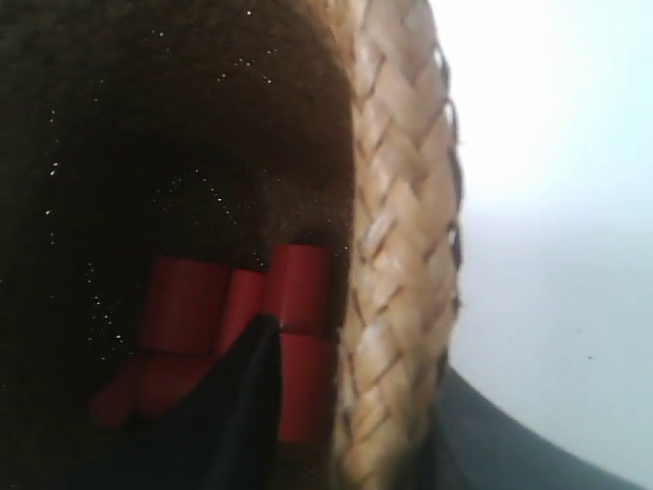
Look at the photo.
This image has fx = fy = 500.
how far away is the spot at [585, 368] from the camera in this shot
Roughly is fine.
14 in.

Work out how far the spot at [461, 136] is from the camera's viewpoint. Roughly is fine.
16 in.

What's the distance from my viewpoint to the spot at [492, 98]? Roughly is fine.
17 in.

